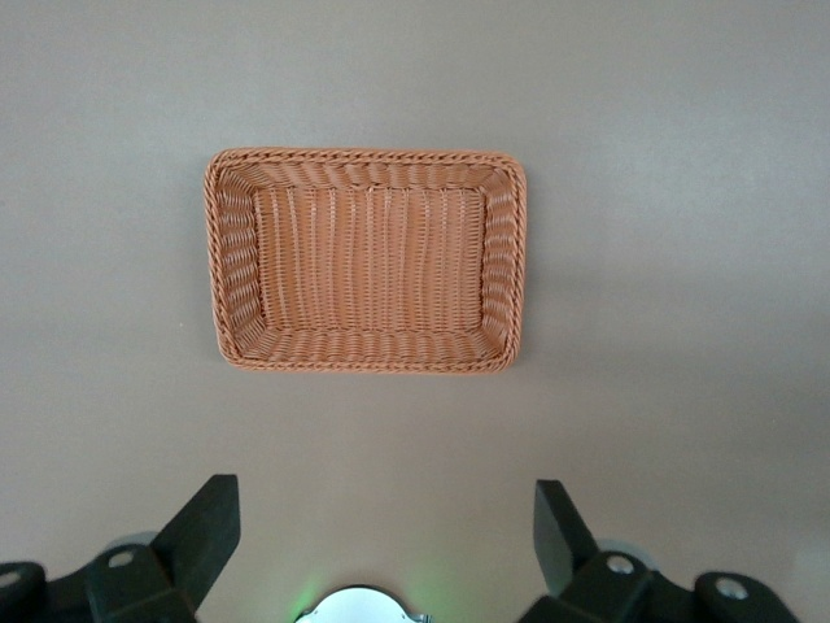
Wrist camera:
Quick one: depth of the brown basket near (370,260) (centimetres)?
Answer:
I'd say 61.1 cm.
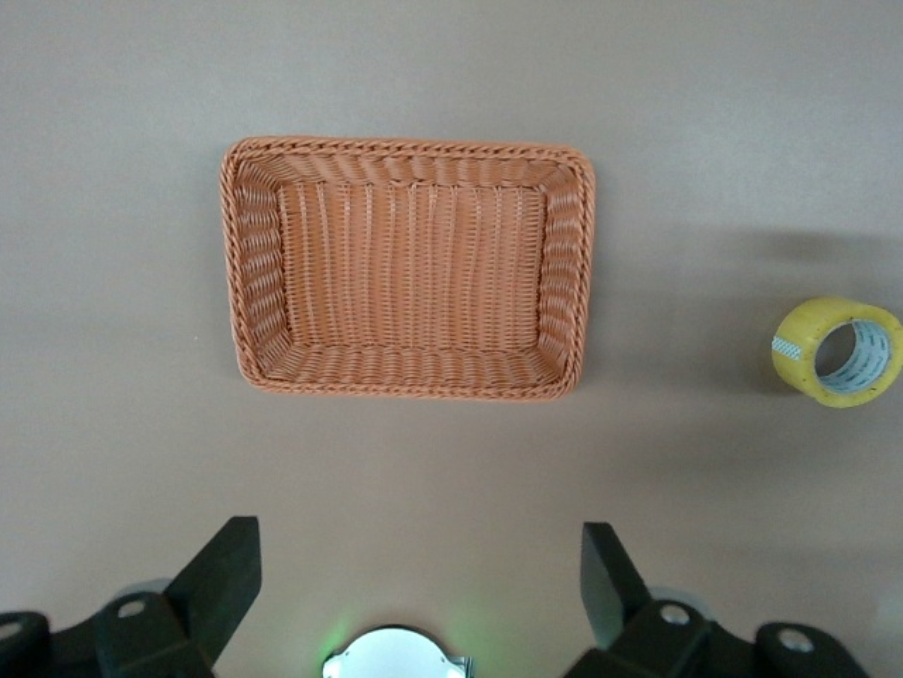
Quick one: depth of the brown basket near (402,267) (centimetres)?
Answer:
I'd say 58.0 cm.
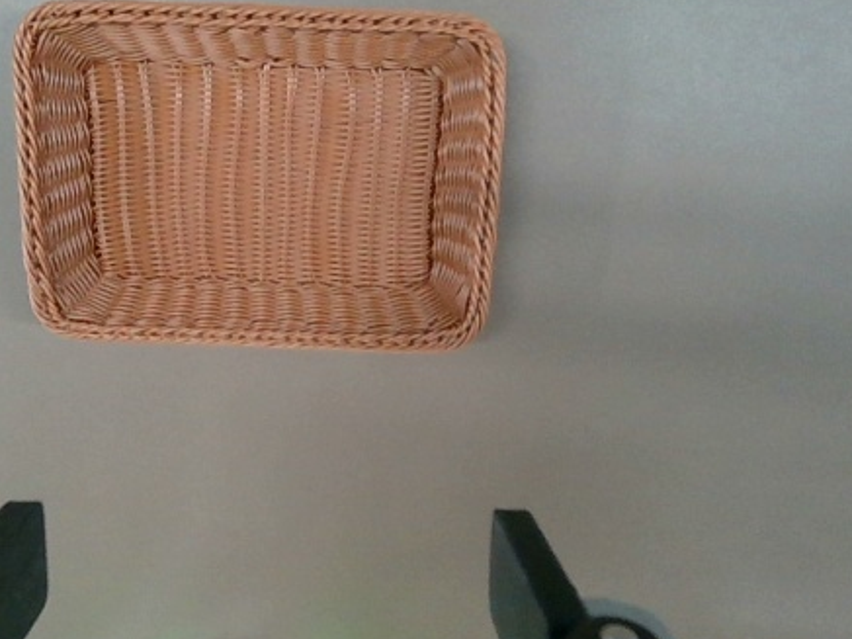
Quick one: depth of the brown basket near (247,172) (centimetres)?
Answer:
I'd say 60.4 cm.
